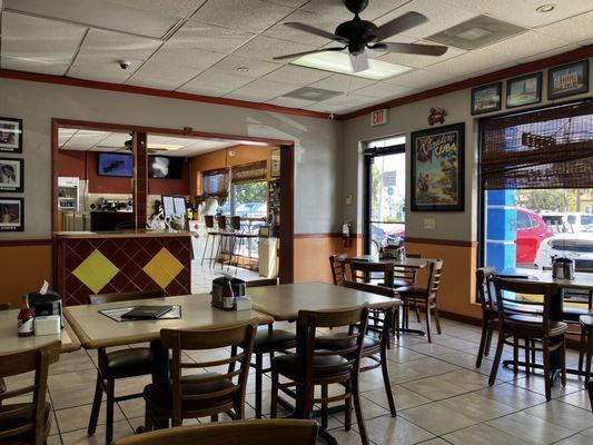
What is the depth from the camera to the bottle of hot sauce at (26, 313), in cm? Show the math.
Edges: (26, 294), (26, 336)
Actual size parallel to the image plane ≈ 18.9 cm
Size in pixels = 336 - 294 = 42 px
Focal length ≈ 490 px
Depth = focal length · actual size / size in pixels = 490 · 18.9 / 42 = 220.5 cm
